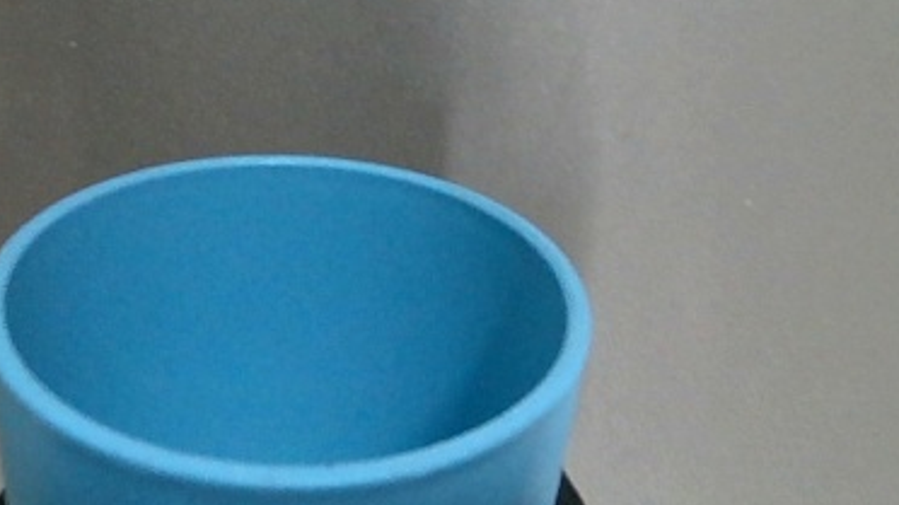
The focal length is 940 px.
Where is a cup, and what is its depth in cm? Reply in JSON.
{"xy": [286, 380], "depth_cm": 16.2}
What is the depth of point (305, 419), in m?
0.164
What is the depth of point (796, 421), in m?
0.194
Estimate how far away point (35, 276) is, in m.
0.129
